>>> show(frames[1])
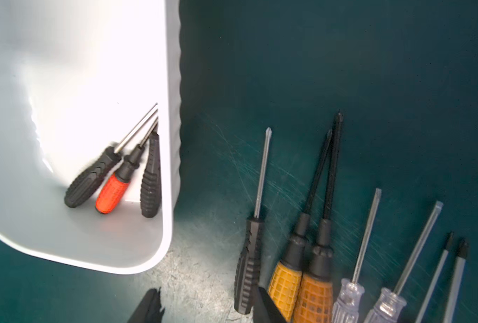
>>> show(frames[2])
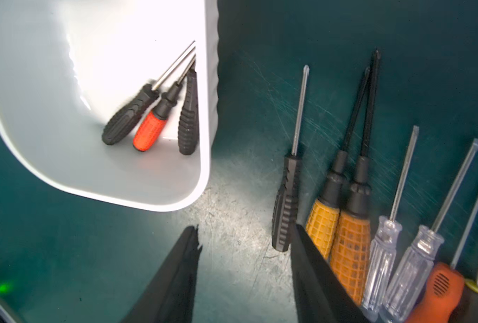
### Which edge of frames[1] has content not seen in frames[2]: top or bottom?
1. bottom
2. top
2.

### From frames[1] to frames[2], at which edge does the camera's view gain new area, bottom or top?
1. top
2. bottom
2.

